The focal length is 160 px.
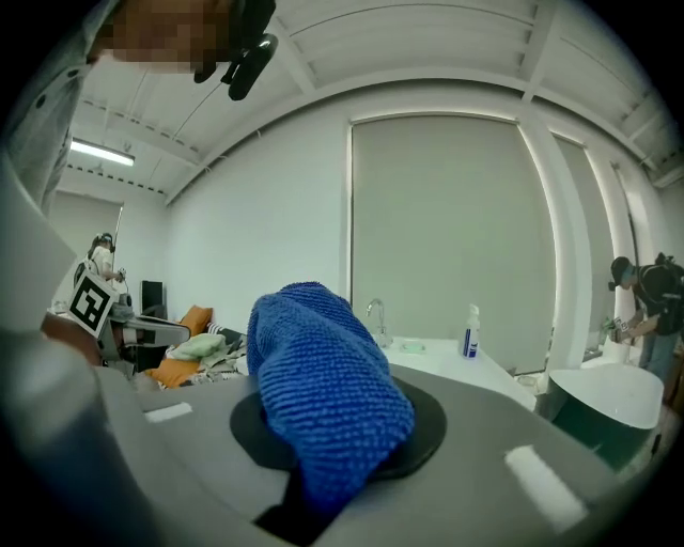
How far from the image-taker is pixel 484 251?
2.628ft

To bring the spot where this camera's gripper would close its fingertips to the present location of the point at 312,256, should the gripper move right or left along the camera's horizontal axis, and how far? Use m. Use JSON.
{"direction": "left", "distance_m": 0.188}

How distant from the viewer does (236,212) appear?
1363mm

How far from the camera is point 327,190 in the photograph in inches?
41.17

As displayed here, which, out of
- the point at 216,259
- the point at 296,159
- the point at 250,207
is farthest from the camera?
the point at 216,259

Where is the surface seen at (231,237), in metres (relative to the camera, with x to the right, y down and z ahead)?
(-1.073, -0.376, 1.363)

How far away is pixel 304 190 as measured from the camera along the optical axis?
3.640 ft

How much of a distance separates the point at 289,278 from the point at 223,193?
1.424m

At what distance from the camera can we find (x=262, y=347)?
0.255 feet

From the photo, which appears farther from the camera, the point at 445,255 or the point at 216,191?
the point at 216,191

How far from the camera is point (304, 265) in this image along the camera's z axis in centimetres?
106.2

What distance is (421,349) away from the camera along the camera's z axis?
66.9 centimetres

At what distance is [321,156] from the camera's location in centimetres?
108.4

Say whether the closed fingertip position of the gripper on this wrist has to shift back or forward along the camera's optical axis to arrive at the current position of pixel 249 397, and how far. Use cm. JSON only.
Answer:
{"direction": "back", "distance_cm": 5.3}

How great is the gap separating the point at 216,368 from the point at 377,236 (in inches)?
51.85

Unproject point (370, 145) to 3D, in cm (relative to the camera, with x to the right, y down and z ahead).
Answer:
(22.5, -104.6, 107.4)

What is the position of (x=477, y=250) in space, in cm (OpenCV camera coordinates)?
(83.2, -16.0, 81.9)

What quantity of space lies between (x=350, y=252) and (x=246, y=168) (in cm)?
148.1

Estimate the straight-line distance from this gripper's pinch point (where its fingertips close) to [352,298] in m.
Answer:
0.993

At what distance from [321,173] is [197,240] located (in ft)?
5.976

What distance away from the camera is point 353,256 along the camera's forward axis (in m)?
1.098

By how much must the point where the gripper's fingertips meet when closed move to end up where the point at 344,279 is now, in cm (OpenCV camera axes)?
(2.3, -3.3, 94.9)

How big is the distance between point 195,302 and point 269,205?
5.197ft

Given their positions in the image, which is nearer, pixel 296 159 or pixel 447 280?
pixel 447 280

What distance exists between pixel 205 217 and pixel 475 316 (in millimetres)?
2659

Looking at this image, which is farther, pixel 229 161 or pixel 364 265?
pixel 229 161

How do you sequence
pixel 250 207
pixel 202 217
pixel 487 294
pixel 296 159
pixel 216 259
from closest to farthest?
1. pixel 487 294
2. pixel 296 159
3. pixel 250 207
4. pixel 216 259
5. pixel 202 217
